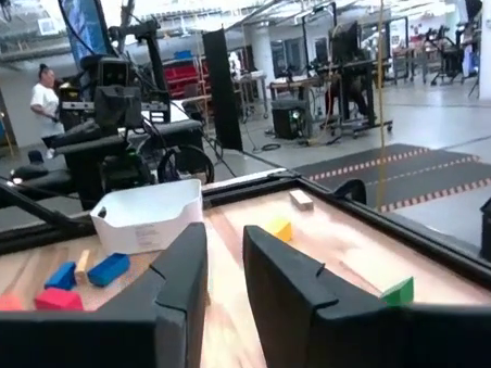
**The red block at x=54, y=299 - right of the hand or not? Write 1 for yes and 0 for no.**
0

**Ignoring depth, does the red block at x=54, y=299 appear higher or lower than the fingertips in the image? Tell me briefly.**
In the image, the red block at x=54, y=299 appears lower than the fingertips.

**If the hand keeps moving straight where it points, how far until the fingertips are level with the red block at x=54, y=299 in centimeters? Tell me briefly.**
Estimated 27.5 cm.

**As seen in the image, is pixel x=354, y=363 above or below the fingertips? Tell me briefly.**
In the image, pixel x=354, y=363 is below the fingertips.

